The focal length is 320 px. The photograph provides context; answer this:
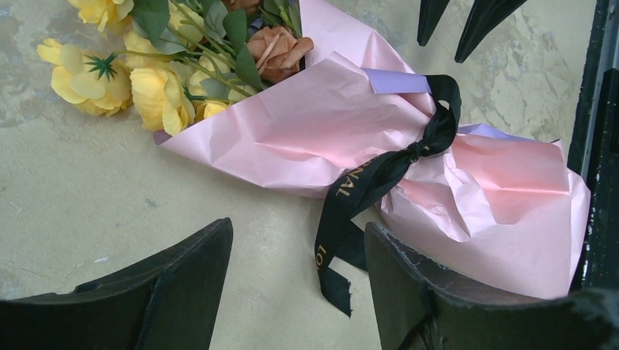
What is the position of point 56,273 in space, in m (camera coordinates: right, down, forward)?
(-0.188, 0.071, 0.227)

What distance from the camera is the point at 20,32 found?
266 millimetres

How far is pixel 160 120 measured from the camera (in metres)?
0.237

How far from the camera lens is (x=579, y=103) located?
15.66 inches

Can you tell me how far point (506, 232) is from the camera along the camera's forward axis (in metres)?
0.225

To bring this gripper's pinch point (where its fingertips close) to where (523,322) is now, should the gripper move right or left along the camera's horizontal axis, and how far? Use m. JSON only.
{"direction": "right", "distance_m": 0.037}

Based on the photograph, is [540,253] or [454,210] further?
[540,253]

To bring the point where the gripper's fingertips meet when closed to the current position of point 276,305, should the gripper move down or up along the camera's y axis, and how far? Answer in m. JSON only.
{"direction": "down", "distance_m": 0.080}

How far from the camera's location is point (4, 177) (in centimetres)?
23.6

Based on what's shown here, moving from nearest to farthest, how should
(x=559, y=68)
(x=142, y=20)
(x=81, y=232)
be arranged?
(x=142, y=20) < (x=81, y=232) < (x=559, y=68)

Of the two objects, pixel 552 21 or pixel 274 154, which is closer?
pixel 274 154

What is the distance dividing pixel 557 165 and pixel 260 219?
24.9 cm

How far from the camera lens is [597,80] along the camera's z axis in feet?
1.369

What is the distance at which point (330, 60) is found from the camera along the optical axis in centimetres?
20.4

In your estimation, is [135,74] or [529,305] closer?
[529,305]

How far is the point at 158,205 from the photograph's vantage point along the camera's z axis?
0.255 meters

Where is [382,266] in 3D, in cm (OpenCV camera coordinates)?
(2.5, 3.2, 11.3)

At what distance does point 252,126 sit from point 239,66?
4.5 cm

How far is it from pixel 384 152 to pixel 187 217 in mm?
167

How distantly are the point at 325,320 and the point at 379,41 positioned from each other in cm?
23.1

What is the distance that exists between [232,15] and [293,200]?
15.3cm

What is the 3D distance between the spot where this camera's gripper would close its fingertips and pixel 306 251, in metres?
0.130

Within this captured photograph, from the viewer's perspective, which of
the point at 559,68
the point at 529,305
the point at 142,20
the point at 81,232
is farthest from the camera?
the point at 559,68

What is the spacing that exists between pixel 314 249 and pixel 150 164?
0.155 m

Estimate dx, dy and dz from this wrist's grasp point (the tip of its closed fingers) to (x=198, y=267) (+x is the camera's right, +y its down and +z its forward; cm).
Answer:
(-3.1, 0.6, -4.3)

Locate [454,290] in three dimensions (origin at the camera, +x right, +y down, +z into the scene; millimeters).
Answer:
(32, 26, 72)

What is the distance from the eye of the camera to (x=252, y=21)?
26.8 centimetres
